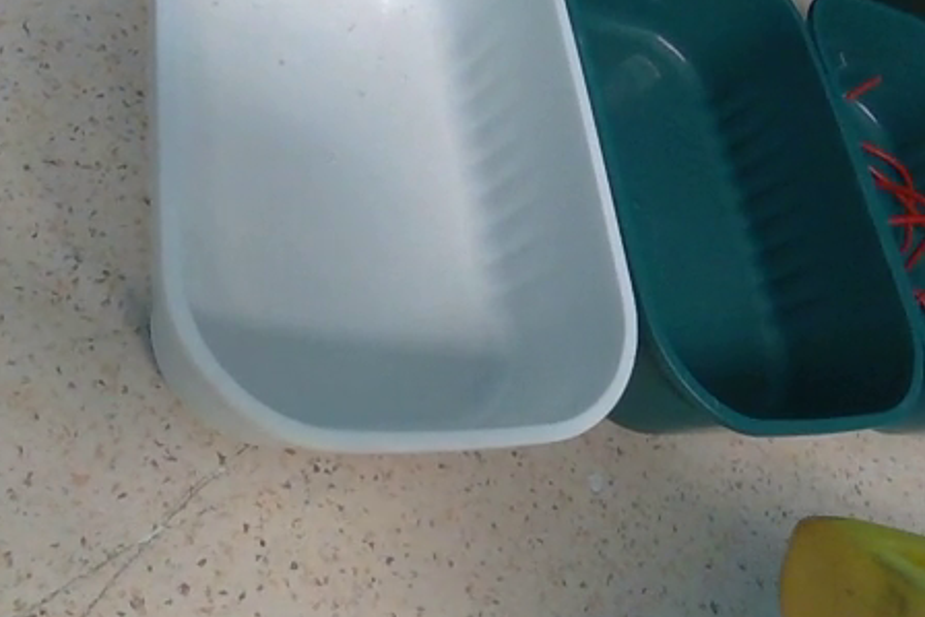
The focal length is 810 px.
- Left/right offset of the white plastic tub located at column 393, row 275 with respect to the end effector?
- right: 0.005 m
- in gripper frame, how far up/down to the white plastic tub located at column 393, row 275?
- down: 0.074 m
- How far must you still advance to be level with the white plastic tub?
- 0.210 m
